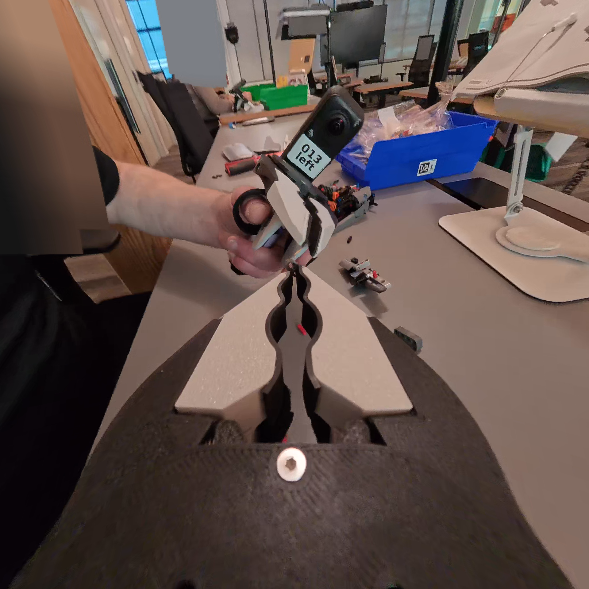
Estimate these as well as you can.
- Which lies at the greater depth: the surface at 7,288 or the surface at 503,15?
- The surface at 503,15
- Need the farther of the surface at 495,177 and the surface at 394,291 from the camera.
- The surface at 495,177
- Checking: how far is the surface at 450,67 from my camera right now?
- About 4.695 m
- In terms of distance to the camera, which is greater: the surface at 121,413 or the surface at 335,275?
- The surface at 335,275
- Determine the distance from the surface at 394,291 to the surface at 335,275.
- About 0.085 m
